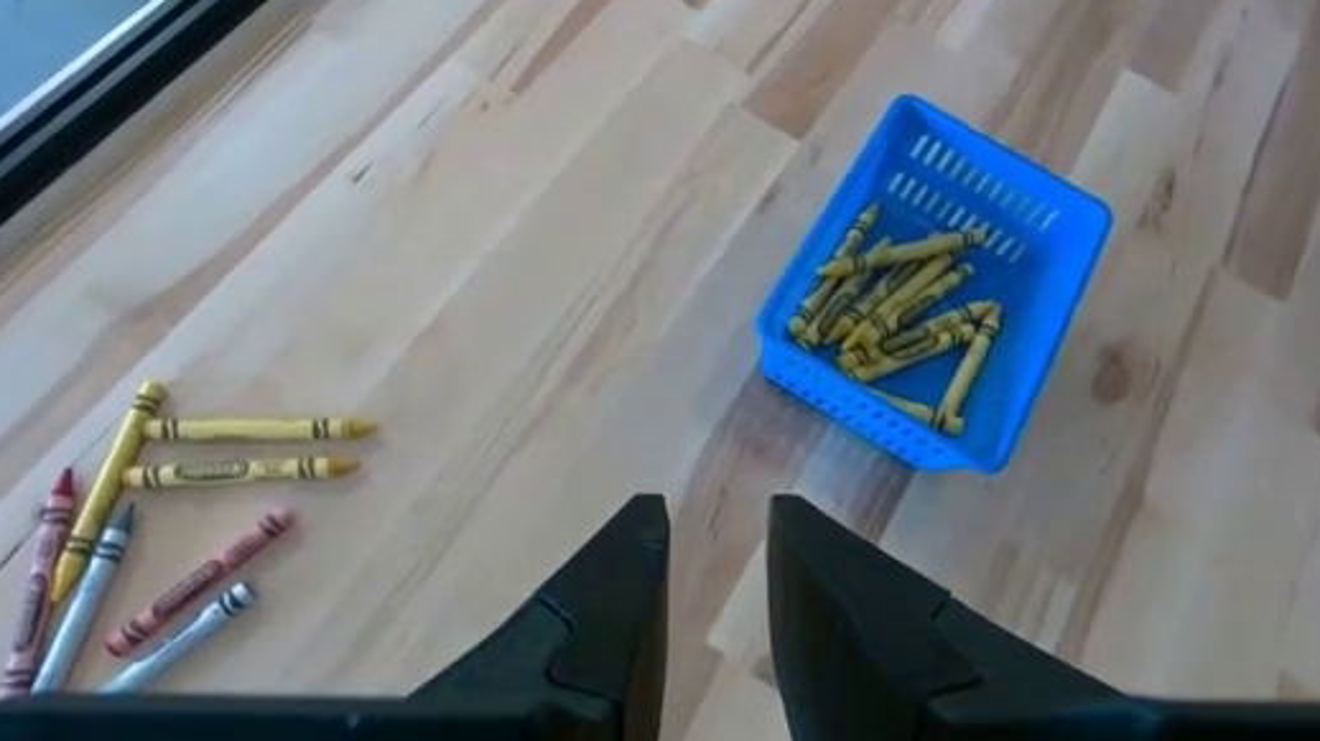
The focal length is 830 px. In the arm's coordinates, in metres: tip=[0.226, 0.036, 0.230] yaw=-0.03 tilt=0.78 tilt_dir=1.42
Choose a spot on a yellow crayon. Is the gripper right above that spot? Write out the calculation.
Yellow crayon: pixel (146, 401)
Spot straight below the gripper: (604, 689)
Error right in the picture ≈ -0.195 m
Error up in the picture ≈ 0.110 m
Picture right, in the arm's axes = (cos(yaw), sin(yaw)) = (cos(-0.03), sin(-0.03)) = (1.000, -0.030)
Picture up, in the arm's axes = (-sin(yaw), cos(yaw)) = (0.030, 1.000)
Move = error right * picture right + error up * picture up = -0.195 * (1.000, -0.030) + 0.110 * (0.030, 1.000) = (-0.192, 0.116) m
Goal = tip + move = (0.226, 0.036) + (-0.192, 0.116) = (0.034, 0.152) m
Length of the move = sqrt((-0.192)^2 + 0.116^2) = 0.224 m
Lined up (within 0.02 m)? 0.224 >= 0.02, so no
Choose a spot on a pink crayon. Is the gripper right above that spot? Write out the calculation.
Pink crayon: pixel (141, 627)
Spot straight below the gripper: (604, 689)
Error right in the picture ≈ -0.179 m
Error up in the picture ≈ 0.020 m
Picture right, in the arm's axes = (cos(yaw), sin(yaw)) = (cos(-0.03), sin(-0.03)) = (1.000, -0.030)
Picture up, in the arm's axes = (-sin(yaw), cos(yaw)) = (0.030, 1.000)
Move = error right * picture right + error up * picture up = -0.179 * (1.000, -0.030) + 0.020 * (0.030, 1.000) = (-0.178, 0.025) m
Goal = tip + move = (0.226, 0.036) + (-0.178, 0.025) = (0.048, 0.061) m
Length of the move = sqrt((-0.178)^2 + 0.025^2) = 0.180 m
Lined up (within 0.02 m)? 0.180 >= 0.02, so no
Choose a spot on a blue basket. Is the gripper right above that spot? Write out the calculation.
Blue basket: pixel (951, 182)
Spot straight below the gripper: (604, 689)
Error right in the picture ≈ 0.162 m
Error up in the picture ≈ 0.234 m
Picture right, in the arm's axes = (cos(yaw), sin(yaw)) = (cos(-0.03), sin(-0.03)) = (1.000, -0.030)
Picture up, in the arm's axes = (-sin(yaw), cos(yaw)) = (0.030, 1.000)
Move = error right * picture right + error up * picture up = 0.162 * (1.000, -0.030) + 0.234 * (0.030, 1.000) = (0.169, 0.229) m
Goal = tip + move = (0.226, 0.036) + (0.169, 0.229) = (0.395, 0.265) m
Length of the move = sqrt(0.169^2 + 0.229^2) = 0.285 m
Lined up (within 0.02 m)? 0.285 >= 0.02, so no
